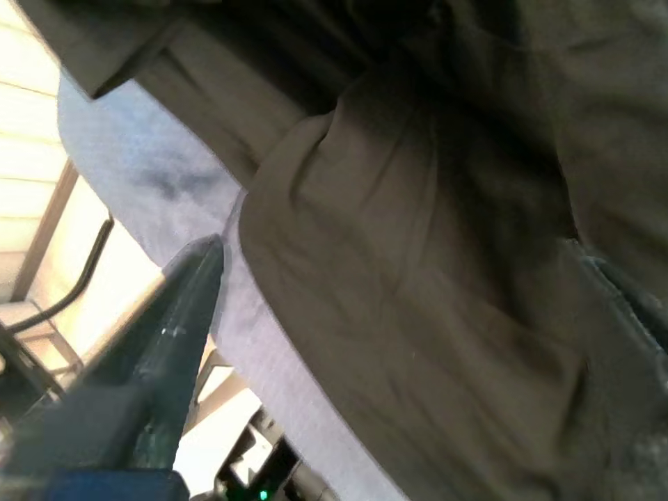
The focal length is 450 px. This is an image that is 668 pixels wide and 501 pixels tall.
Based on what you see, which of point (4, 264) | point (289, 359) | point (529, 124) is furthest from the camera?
point (4, 264)

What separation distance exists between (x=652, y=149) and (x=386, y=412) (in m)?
0.157

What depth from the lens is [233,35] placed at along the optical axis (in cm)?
22.8

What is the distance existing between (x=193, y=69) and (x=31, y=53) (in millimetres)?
1079

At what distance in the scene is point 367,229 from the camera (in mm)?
210

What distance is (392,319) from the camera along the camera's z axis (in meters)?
0.211

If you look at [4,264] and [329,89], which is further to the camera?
[4,264]

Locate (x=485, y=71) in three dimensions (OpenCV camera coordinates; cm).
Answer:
(6.5, -7.7, 18.8)

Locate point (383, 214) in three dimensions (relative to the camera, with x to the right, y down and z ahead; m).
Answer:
(0.023, -0.017, 0.207)

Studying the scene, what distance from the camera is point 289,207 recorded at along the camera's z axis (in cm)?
22.9

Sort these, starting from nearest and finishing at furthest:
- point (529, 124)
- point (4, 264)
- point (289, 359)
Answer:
point (529, 124) → point (289, 359) → point (4, 264)

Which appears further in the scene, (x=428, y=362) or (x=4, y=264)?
(x=4, y=264)

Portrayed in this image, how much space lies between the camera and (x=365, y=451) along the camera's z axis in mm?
250

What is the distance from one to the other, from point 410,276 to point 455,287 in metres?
0.020

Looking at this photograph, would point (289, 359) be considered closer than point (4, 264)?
Yes

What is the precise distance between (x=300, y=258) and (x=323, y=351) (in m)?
0.050

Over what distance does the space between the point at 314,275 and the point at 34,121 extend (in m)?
1.230

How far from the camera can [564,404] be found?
165mm

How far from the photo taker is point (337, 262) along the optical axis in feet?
0.736

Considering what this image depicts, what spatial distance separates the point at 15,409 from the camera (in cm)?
44.3

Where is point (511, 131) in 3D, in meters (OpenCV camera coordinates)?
(0.074, -0.050, 0.185)

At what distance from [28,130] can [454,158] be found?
1.285 meters

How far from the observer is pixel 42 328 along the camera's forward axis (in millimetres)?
1357
